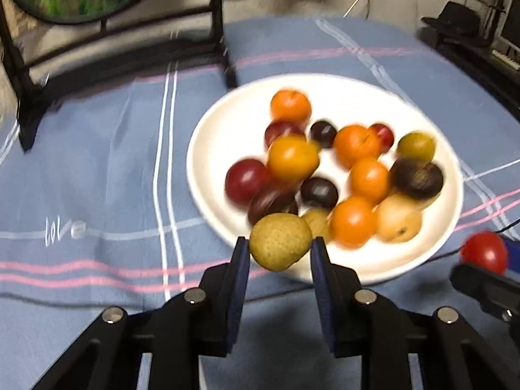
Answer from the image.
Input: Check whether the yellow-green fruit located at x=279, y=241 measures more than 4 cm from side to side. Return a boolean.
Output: false
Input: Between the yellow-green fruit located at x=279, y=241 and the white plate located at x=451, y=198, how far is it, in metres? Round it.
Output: approx. 0.18 m
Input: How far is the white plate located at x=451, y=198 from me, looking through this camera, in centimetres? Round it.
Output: approx. 21 cm
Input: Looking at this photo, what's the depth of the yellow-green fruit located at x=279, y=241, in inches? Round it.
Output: approx. 4 in
